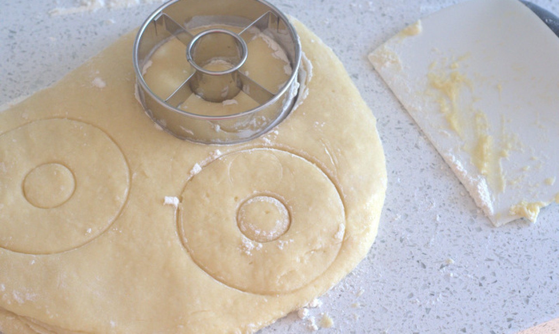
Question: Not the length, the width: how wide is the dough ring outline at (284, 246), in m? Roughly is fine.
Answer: Around 0.08m across.

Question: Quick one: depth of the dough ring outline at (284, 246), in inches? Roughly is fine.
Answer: It's 14in away.

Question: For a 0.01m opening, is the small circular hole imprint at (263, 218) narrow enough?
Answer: no

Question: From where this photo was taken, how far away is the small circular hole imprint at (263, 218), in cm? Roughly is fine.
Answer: Somewhere near 36cm.

